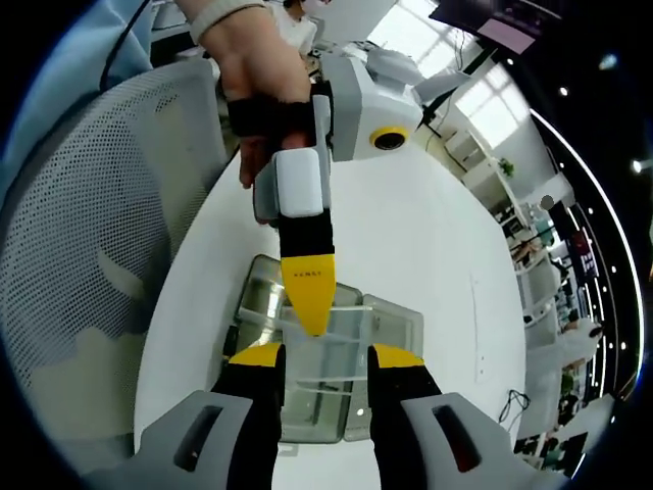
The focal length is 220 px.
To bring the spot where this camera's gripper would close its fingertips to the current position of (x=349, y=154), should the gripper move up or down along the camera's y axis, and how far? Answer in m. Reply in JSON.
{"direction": "up", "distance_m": 0.134}

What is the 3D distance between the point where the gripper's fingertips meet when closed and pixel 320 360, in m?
0.108

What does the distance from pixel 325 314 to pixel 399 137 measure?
125mm

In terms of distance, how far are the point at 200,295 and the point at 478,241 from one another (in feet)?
2.451

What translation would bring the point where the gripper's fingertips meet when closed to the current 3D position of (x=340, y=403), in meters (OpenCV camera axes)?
(0.009, 0.087, 0.045)

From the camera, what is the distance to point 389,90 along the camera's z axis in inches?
4.13

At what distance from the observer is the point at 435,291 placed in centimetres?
36.0

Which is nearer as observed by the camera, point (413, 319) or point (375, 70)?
point (375, 70)

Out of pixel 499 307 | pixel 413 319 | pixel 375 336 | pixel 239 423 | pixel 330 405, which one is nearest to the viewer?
pixel 239 423

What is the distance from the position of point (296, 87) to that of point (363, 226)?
254 millimetres

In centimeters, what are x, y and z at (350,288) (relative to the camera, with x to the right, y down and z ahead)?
(2.4, 4.0, 21.9)

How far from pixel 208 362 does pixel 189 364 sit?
0.067 ft

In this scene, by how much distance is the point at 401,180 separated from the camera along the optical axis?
18.45 inches

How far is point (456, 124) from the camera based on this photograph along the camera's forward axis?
3483mm

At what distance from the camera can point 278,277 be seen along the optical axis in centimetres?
19.3

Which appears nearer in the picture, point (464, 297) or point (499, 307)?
point (464, 297)

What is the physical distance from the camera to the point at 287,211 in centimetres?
9.7

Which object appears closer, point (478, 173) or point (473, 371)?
point (473, 371)

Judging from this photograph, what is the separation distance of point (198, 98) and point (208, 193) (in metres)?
0.130

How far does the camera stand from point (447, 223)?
0.503m

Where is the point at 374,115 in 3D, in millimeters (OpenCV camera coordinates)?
(28, -79, 108)

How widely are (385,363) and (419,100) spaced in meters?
0.867

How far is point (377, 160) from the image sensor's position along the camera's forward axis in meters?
0.453

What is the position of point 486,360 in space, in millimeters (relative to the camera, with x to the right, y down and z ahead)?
(391, 274, 370)

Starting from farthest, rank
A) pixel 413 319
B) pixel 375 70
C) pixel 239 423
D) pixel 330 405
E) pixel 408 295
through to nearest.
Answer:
pixel 408 295
pixel 413 319
pixel 330 405
pixel 375 70
pixel 239 423

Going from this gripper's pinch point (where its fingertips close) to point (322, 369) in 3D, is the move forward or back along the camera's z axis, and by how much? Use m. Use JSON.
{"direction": "forward", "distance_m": 0.085}

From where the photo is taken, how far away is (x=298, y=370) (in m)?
0.199
